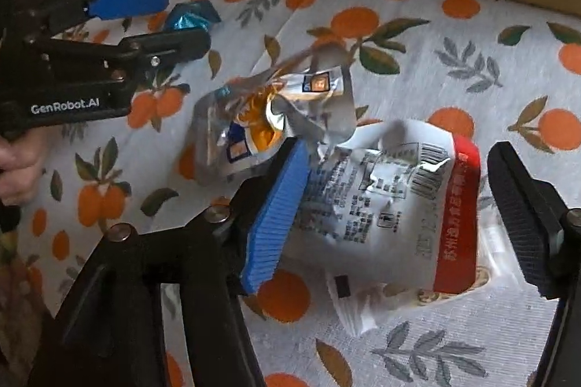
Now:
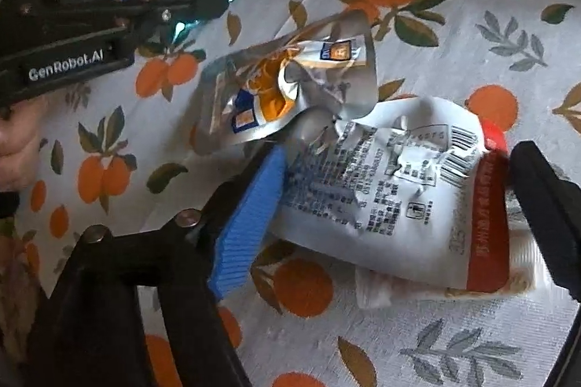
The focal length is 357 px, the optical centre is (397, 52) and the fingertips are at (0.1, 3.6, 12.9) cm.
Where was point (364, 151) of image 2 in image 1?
[341, 171]
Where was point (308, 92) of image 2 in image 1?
[293, 123]
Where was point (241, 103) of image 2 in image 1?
[233, 135]
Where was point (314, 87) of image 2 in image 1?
[299, 117]
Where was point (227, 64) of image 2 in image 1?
[216, 100]
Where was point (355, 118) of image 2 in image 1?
[337, 142]
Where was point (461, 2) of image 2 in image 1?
[421, 30]
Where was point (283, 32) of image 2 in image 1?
[261, 65]
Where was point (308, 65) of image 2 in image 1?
[292, 97]
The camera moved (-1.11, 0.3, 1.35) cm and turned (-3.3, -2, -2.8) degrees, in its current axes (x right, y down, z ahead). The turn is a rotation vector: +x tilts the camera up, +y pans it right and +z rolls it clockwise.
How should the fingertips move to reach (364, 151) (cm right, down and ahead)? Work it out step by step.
In image 1: (341, 171)
Lens distortion: too large to triangulate
Estimated depth ≈ 10.2 cm
Right of the camera = (x - centre x) · depth / focal length = (364 - 397) · 10.2 / 357 = -0.9 cm
Down from the camera = (y - centre y) · depth / focal length = (151 - 52) · 10.2 / 357 = 2.8 cm
Offset = (right, down, depth) - fingertips = (-0.9, 2.8, 10.2) - (0.1, 3.6, 12.9) = (-1.0, -0.8, -2.7) cm
Is that point where the fingertips would close? maybe
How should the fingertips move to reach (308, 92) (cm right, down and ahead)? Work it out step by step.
In image 1: (293, 123)
Lens distortion: too large to triangulate
Estimated depth ≈ 12.0 cm
Right of the camera = (x - centre x) · depth / focal length = (308 - 397) · 12.0 / 357 = -3.0 cm
Down from the camera = (y - centre y) · depth / focal length = (92 - 52) · 12.0 / 357 = 1.3 cm
Offset = (right, down, depth) - fingertips = (-3.0, 1.3, 12.0) - (0.1, 3.6, 12.9) = (-3.1, -2.3, -0.9) cm
Is that point where the fingertips would close? no
